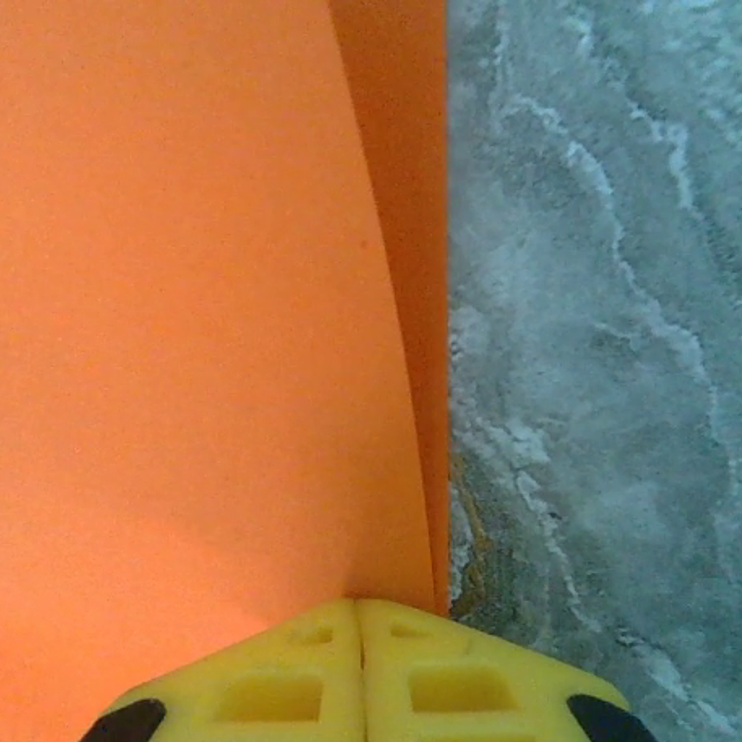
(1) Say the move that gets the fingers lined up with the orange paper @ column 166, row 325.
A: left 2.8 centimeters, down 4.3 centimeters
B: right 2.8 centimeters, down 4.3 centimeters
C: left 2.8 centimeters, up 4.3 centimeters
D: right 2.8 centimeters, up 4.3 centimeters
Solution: C
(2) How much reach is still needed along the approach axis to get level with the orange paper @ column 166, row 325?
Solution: 1.2 centimeters
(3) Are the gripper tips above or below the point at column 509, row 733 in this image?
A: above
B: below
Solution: A
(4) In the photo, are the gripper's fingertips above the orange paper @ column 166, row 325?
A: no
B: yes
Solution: A
